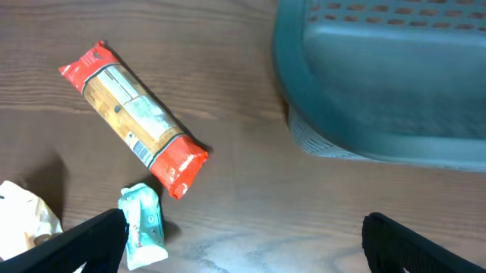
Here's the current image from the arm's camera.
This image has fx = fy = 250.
**Question:** To get to the red-ended packet seen at (165, 149), does the teal pack seen at (139, 205) need to travel up or down in the frame?
**Answer:** up

**Question:** Is the width of the red-ended packet seen at (165, 149) smaller than 3.8 cm? Yes or no?
**Answer:** no

